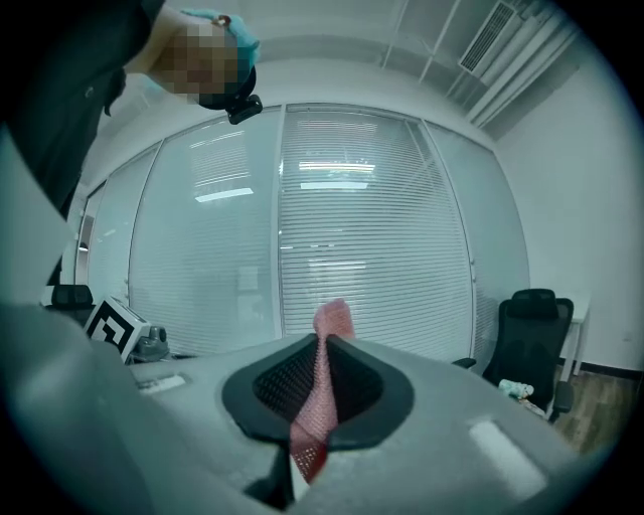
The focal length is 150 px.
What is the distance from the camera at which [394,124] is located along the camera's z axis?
0.860 m

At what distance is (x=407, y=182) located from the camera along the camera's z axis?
2.522 feet

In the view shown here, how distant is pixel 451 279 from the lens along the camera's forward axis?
2.248 ft

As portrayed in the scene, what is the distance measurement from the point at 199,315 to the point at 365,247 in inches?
34.39

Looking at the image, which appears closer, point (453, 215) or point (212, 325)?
point (212, 325)

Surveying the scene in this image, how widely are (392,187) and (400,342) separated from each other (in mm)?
806

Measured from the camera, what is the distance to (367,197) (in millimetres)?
736

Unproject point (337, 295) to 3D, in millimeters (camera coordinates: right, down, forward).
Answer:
(62, 166, 654)

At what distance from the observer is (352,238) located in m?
0.696

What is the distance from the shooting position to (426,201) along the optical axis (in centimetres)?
75.6

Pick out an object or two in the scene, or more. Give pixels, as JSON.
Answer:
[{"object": "cloth", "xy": [321, 397]}]

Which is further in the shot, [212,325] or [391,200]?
[391,200]

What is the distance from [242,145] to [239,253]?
0.696 metres

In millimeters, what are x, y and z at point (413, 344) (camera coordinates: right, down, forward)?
(440, 428, 623)

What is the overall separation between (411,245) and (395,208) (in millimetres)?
210

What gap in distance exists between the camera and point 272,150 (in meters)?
0.748

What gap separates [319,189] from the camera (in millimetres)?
728
